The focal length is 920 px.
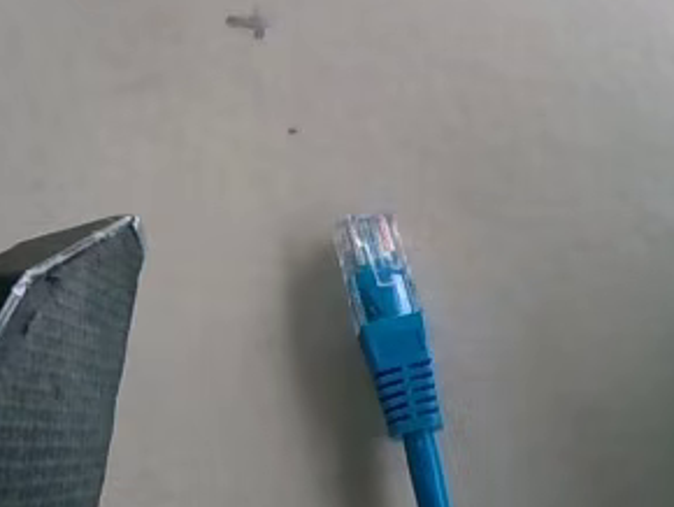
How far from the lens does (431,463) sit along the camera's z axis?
0.16 m

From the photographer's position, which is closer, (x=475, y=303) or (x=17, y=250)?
(x=17, y=250)

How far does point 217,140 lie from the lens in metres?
0.19

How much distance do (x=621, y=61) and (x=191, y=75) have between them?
92 millimetres

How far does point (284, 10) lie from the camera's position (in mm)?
195

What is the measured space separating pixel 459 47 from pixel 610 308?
0.06m

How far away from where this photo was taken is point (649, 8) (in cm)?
19.6

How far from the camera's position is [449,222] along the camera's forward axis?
18.3cm

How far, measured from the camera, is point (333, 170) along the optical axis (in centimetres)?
18.5

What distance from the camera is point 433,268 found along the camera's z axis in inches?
7.07

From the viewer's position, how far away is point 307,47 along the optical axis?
19.3cm

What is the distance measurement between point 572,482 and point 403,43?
0.09m

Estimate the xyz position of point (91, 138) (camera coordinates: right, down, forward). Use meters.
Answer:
(-0.049, -0.023, 0.187)

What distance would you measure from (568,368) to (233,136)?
80mm

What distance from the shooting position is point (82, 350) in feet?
0.29

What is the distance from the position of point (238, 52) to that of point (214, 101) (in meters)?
0.01

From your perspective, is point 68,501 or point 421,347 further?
point 421,347

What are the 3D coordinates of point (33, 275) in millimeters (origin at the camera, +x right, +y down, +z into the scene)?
(-25, 2, 78)

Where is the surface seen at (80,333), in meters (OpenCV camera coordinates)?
(-0.024, 0.007, 0.087)

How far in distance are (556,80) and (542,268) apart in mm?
42

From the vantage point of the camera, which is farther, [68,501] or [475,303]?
[475,303]
